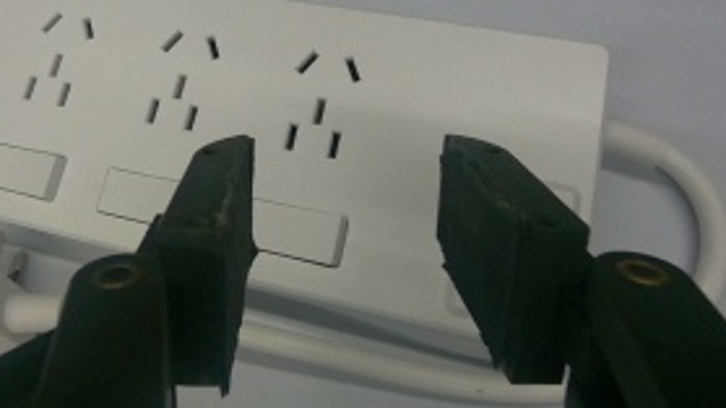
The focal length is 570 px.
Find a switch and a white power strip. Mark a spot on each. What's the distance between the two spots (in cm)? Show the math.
Switch: at (22, 170), depth ≈ 17.3 cm
White power strip: at (94, 74), depth ≈ 17.8 cm
Gap across the image ≈ 3.7 cm
Depth gap = 17.8 - 17.3 = 0.5 cm
Total distance = √(gap across the image² + depth gap²) = √(3.7² + 0.5²) = 3.7 cm
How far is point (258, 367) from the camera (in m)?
0.171
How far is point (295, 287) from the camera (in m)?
0.151
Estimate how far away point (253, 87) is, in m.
0.168
